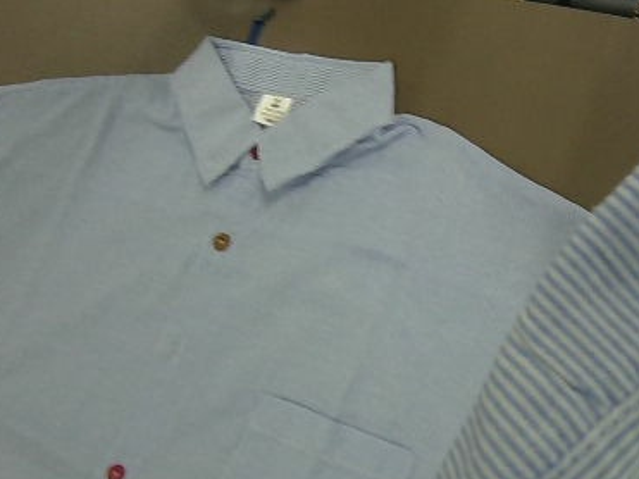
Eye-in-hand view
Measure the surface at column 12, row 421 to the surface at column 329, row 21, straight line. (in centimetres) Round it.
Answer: 37 centimetres
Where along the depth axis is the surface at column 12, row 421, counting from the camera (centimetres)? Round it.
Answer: 58 centimetres
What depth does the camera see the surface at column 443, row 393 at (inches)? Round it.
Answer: 18 inches
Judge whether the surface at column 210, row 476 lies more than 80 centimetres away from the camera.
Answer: nope
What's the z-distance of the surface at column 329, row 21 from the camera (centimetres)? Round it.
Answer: 60 centimetres
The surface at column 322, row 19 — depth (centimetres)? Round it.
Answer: 61 centimetres
